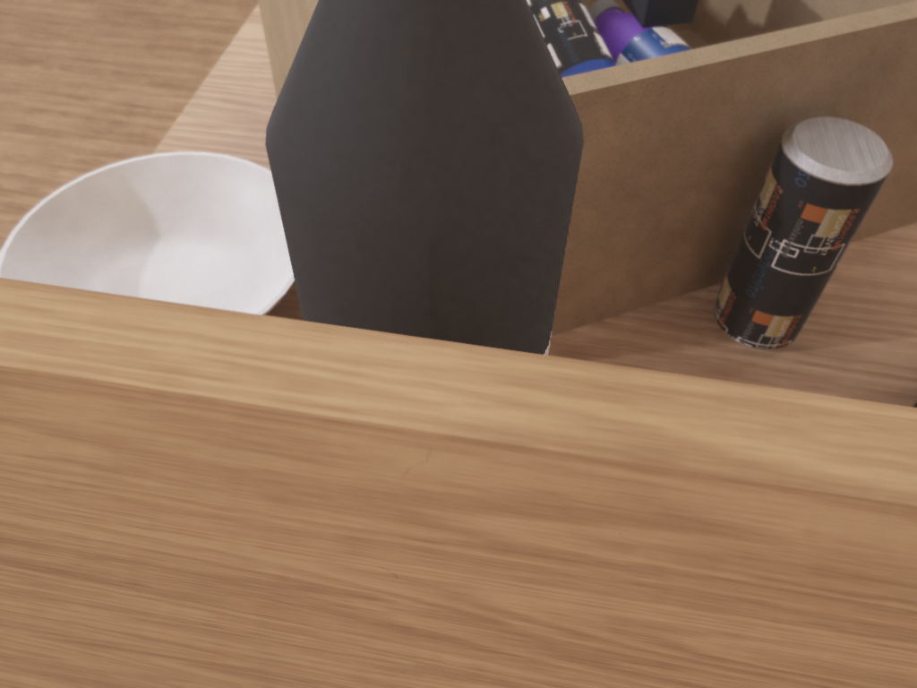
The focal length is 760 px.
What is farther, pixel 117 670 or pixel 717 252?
pixel 717 252

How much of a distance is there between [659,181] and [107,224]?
0.355 m

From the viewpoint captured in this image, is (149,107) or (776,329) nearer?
(776,329)

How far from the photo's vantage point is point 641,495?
0.132m

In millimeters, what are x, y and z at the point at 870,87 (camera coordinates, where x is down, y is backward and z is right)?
(-139, -410, 223)

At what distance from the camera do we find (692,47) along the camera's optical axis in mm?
685

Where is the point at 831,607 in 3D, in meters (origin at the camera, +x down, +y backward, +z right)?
(0.053, -0.153, 0.075)

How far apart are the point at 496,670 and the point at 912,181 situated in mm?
448

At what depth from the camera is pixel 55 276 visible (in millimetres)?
471

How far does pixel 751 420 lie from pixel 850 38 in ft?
1.080

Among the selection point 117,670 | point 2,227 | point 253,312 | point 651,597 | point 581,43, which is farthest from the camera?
point 2,227

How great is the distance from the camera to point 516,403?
132 millimetres

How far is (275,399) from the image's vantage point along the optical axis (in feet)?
0.432

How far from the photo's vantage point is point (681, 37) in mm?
696

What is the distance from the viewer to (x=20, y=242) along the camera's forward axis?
0.462 metres

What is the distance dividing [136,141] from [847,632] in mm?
1889

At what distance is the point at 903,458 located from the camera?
0.126 meters

